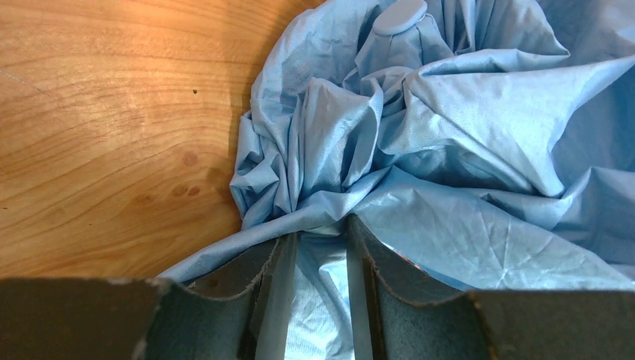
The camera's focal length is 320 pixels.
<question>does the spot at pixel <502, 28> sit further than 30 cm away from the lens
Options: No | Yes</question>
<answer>No</answer>
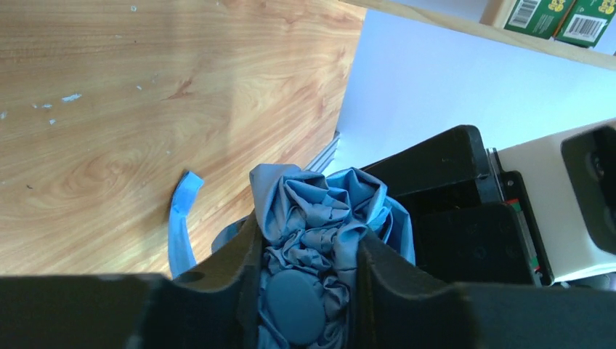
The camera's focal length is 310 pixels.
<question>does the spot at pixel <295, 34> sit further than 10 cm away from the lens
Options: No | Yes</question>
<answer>Yes</answer>
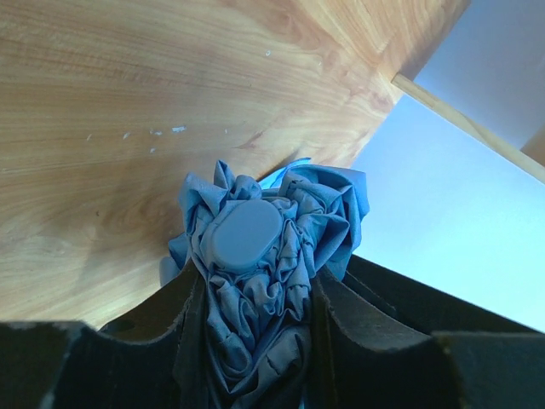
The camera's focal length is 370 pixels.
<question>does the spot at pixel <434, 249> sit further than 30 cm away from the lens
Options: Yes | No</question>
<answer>Yes</answer>
